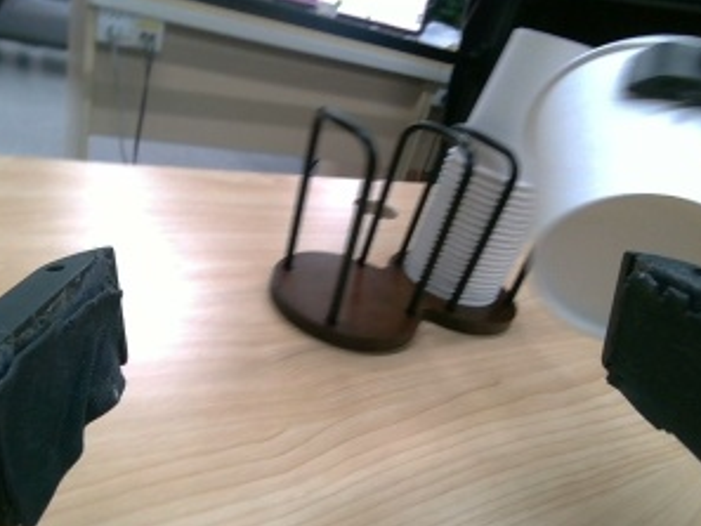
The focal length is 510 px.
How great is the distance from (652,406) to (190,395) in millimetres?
207

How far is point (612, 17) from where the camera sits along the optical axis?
1293 millimetres

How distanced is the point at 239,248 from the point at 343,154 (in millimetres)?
1612

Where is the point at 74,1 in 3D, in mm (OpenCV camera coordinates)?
(-820, -779, 1451)

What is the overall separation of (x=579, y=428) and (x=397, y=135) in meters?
1.811

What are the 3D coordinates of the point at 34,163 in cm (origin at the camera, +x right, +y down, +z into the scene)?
(-27.3, -8.6, 42.0)

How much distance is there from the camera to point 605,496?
0.894ft

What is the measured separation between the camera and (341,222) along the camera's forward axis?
49.7 cm

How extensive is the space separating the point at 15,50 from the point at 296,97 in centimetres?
277.4

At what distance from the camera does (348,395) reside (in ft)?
0.927

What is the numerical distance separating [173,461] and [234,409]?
43mm

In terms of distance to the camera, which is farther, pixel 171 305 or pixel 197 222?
pixel 197 222

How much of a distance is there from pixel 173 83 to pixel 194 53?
10.9cm

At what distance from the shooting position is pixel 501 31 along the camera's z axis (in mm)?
1460

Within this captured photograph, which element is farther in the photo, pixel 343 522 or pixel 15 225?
pixel 15 225

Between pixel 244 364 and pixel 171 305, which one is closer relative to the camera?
pixel 244 364

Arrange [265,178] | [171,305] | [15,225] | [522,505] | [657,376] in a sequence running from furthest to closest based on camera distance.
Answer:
[265,178] > [15,225] > [171,305] > [522,505] > [657,376]

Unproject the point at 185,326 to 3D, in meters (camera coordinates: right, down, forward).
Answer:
(-0.096, 0.037, 0.291)

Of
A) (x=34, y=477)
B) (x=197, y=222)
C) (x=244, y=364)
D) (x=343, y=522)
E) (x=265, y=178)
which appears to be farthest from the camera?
(x=265, y=178)

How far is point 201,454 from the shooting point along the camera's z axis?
21.8cm

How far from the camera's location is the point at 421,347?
1.134ft

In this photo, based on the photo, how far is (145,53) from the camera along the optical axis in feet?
4.538

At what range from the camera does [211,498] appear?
201mm
